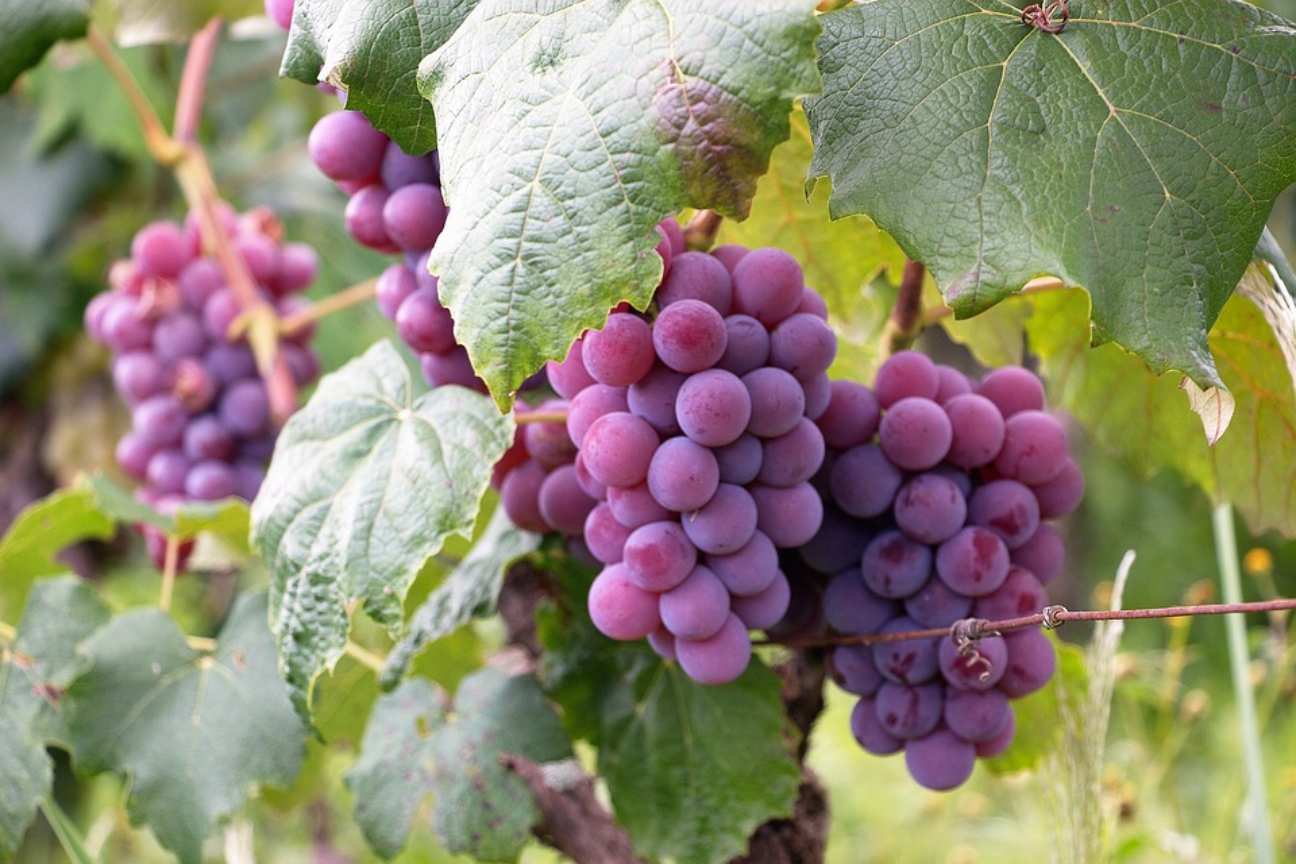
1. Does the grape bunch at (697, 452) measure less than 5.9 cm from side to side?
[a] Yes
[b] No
b
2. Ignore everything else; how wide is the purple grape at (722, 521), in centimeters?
2.1 cm
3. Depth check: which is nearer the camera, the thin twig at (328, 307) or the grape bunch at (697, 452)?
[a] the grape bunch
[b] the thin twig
a
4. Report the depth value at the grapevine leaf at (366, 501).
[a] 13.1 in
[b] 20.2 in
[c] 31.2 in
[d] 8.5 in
b
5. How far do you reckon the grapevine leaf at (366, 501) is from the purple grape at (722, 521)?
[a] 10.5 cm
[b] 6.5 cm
a
